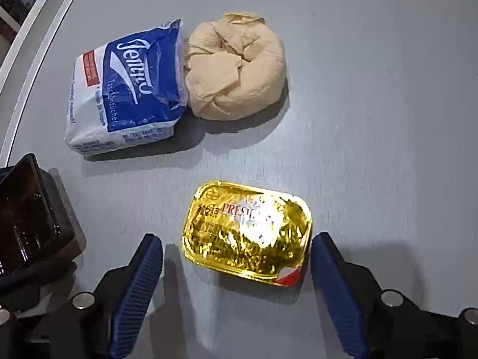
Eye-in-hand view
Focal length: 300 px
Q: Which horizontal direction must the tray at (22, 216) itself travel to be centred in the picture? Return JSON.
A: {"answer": "right"}
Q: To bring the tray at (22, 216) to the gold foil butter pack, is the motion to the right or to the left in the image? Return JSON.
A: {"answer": "right"}
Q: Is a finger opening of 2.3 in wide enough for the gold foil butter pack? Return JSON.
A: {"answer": true}
